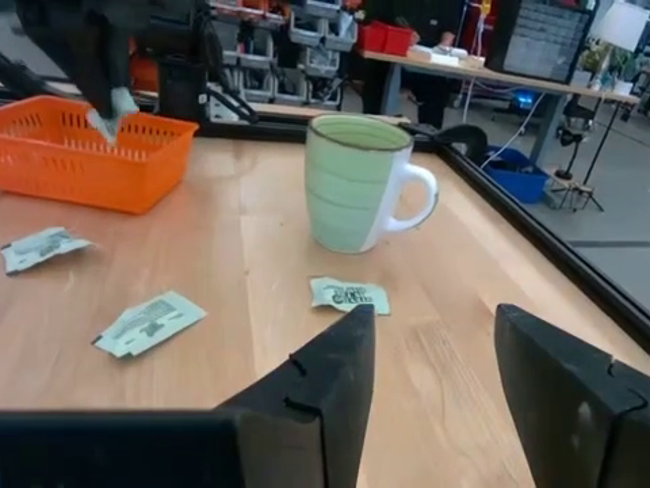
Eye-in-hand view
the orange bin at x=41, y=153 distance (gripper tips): 383 millimeters.
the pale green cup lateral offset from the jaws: Left by 35 millimeters.
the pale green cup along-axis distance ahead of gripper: 240 millimeters.
